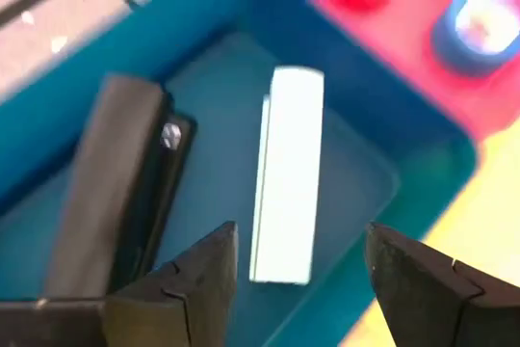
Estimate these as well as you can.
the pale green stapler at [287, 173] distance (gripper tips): 5 cm.
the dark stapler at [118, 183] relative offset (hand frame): Left 8 cm / up 0 cm / forward 3 cm.
